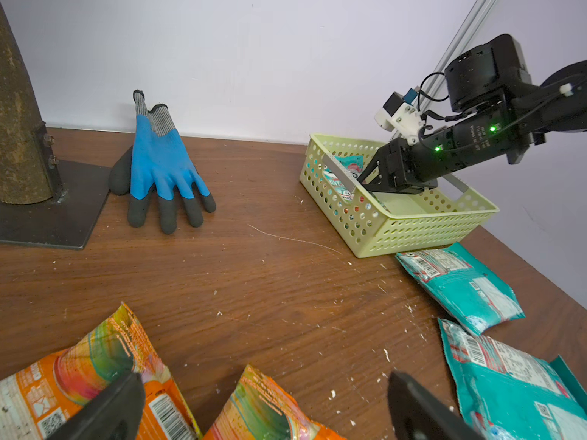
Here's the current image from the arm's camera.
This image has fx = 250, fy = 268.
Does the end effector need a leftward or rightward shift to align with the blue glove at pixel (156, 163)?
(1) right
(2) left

2

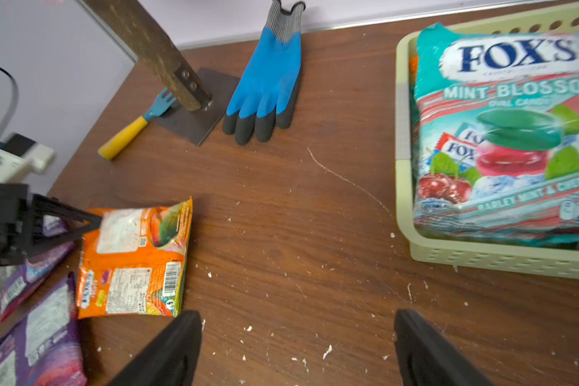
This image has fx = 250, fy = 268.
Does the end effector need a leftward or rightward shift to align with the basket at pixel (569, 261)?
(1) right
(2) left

1

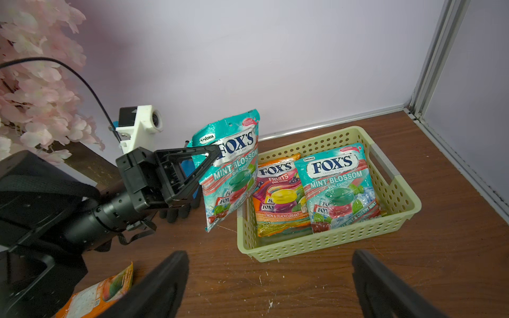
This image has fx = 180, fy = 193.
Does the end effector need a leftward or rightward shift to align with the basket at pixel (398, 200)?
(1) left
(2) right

2

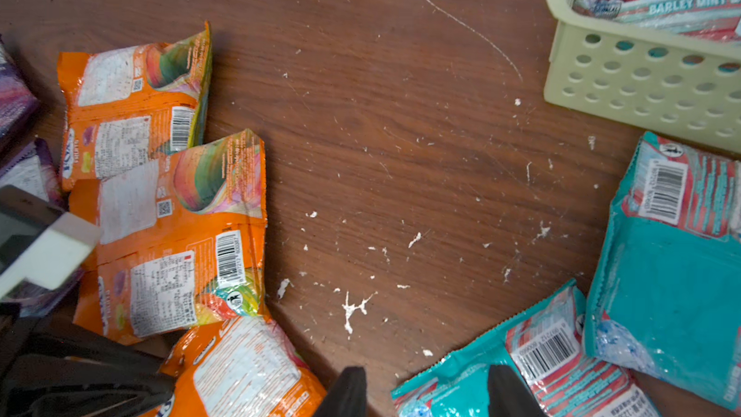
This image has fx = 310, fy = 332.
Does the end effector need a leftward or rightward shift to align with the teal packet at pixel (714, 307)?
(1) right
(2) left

1

